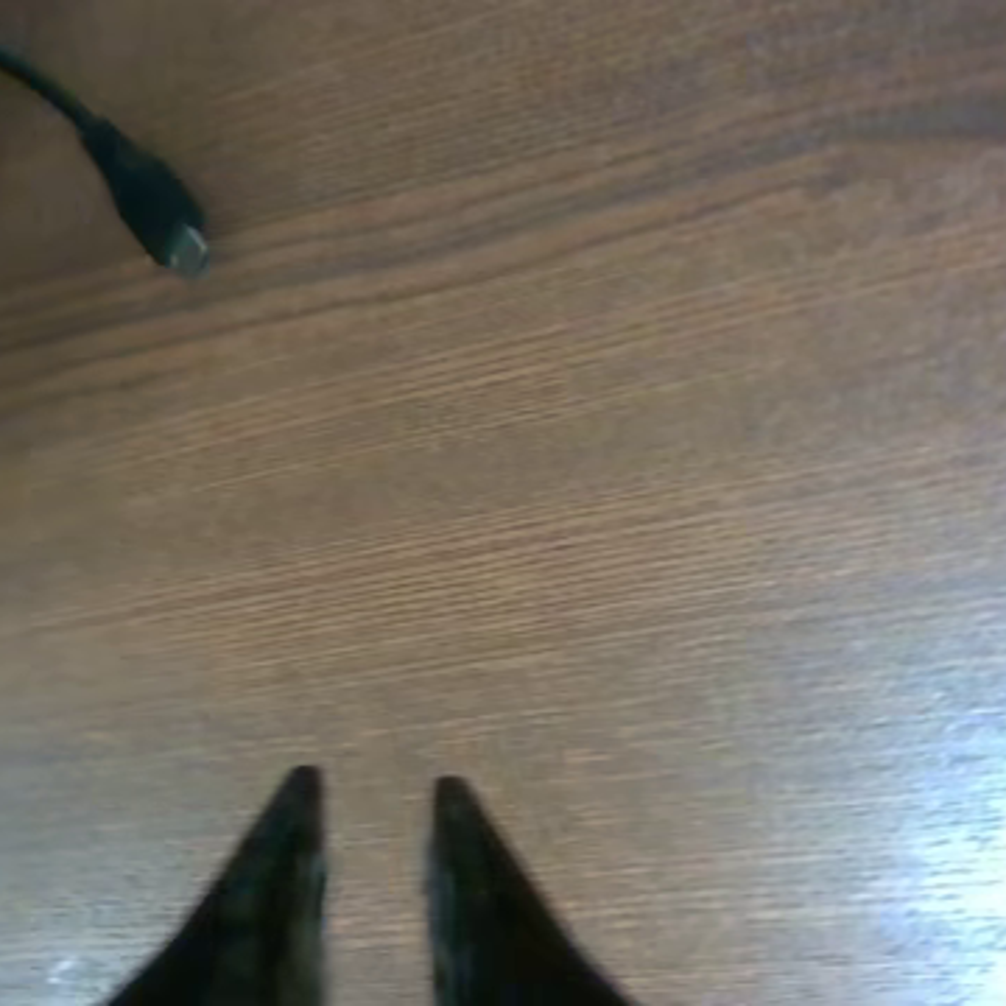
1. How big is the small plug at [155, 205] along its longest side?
Roughly 5.1 cm.
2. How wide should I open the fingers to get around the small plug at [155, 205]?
Roughly 1.9 cm.
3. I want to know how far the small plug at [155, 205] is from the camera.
Roughly 25.4 cm.
